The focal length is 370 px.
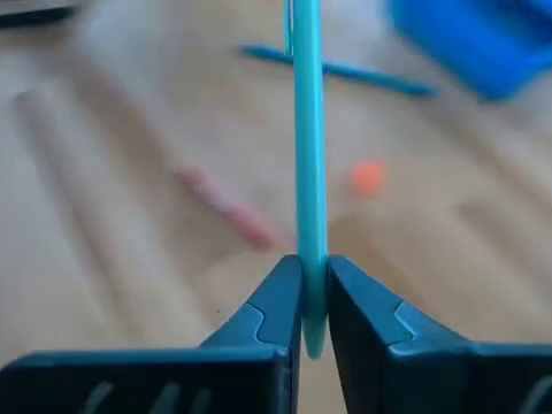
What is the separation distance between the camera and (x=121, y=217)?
26.3cm

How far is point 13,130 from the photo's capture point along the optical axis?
300 mm

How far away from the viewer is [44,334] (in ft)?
0.760

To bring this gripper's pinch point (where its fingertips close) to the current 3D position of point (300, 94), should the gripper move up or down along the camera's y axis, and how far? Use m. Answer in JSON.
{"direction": "up", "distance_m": 0.049}

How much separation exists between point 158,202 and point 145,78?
0.120 meters

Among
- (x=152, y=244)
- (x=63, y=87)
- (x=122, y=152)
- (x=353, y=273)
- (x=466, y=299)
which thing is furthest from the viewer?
(x=63, y=87)

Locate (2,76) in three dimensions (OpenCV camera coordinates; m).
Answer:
(-0.238, -0.114, 0.326)

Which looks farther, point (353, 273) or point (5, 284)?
point (5, 284)

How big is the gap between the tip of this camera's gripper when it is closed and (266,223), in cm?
14.7

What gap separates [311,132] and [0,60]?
36.5 cm

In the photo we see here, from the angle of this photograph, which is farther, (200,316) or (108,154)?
(108,154)

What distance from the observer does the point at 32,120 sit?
0.304 meters

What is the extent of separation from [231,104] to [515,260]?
23.1 centimetres

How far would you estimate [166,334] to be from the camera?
0.748 feet

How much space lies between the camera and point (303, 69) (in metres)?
0.100

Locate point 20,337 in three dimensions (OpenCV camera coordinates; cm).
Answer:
(-15.9, 8.1, 23.2)

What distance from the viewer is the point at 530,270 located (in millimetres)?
232

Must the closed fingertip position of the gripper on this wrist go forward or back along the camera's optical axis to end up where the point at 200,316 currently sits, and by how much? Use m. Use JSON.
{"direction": "forward", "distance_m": 0.122}

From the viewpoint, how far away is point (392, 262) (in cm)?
23.9

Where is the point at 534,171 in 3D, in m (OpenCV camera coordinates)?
(0.184, -0.025, 0.260)

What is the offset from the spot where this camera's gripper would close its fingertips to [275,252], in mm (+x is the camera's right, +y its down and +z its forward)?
(-13, 11, 137)

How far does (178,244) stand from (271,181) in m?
0.078

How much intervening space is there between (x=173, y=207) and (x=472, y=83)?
9.63 inches

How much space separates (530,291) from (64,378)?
0.865 ft

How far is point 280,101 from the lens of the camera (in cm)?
29.8

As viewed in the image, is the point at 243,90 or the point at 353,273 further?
the point at 243,90

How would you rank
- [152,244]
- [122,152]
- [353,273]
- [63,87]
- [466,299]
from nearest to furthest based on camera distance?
[353,273] < [466,299] < [152,244] < [122,152] < [63,87]
